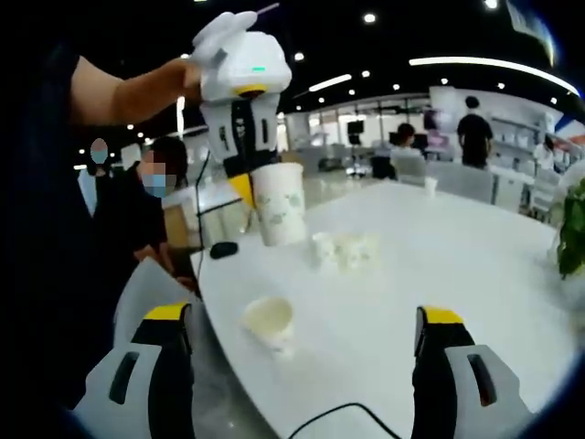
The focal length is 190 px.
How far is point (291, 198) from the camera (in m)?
0.274
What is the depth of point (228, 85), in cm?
15.2
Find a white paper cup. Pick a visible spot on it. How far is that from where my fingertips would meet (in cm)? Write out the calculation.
Where the fingertips would meet: at (314, 300), depth ≈ 12.8 cm
White paper cup: at (279, 194), depth ≈ 26.7 cm
Ahead = object depth − fingertip depth = 26.7 − 12.8 = 13.9 cm
Right of the fingertips ≈ -3.8 cm
Down from the fingertips ≈ -9.4 cm
Straight-line distance = √(ahead² + right² + down²) = √(13.9² + (-3.8)² + (-9.4)²) = 17.2 cm
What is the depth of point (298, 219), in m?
0.289
